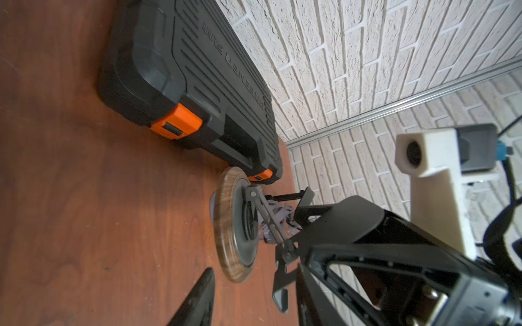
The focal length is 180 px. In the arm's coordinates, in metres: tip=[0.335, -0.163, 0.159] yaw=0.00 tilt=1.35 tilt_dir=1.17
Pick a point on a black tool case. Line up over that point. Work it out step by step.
Black tool case: at (178, 61)
Spot straight below the gripper: (101, 289)
Gap right in the image: about -0.054 m (measured parallel to the ground, though from here the point appears right of the landing spot)
Gap up in the image: about 0.189 m
Image right, in the arm's axes = (cos(yaw), sin(yaw)) = (cos(0.00), sin(0.00)) = (1.000, 0.000)
Image up, in the arm's axes = (-sin(yaw), cos(yaw)) = (0.000, 1.000)
Move = gap right * image right + gap up * image up = -0.054 * (1.000, 0.000) + 0.189 * (0.000, 1.000) = (-0.054, 0.189) m
Target = tip + move = (0.335, -0.163) + (-0.054, 0.189) = (0.281, 0.026) m
Length of the move = sqrt((-0.054)^2 + 0.189^2) = 0.197 m
Lined up before moving (within 0.02 m)? 0.197 >= 0.02, so no
